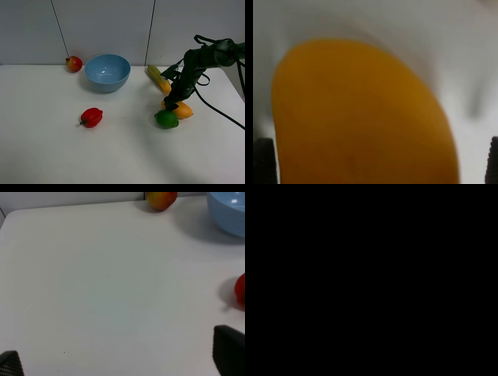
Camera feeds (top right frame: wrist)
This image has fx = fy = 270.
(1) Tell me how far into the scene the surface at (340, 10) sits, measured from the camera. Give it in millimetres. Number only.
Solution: 94
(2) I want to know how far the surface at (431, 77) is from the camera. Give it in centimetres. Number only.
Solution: 10.5
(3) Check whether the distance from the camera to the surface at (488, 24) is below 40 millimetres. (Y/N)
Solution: N
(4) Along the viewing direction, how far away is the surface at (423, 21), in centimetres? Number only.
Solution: 9.7
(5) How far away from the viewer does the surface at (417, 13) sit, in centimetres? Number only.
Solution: 9.6
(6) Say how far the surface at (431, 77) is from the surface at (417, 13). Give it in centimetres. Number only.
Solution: 2.6
